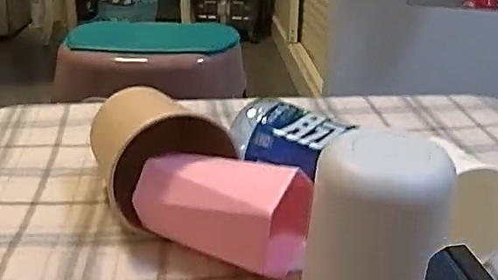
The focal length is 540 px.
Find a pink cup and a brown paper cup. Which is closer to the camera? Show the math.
Pink cup: pixel (224, 210), depth ≈ 29.3 cm
Brown paper cup: pixel (150, 149), depth ≈ 34.7 cm
Comparison: 29.3 < 34.7
Answer: pink cup
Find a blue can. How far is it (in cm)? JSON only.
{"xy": [290, 129], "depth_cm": 35.7}
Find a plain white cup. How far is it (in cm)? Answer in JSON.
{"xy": [368, 241], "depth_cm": 22.7}
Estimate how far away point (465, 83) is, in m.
1.45
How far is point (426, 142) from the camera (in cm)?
24.9
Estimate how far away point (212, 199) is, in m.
0.30
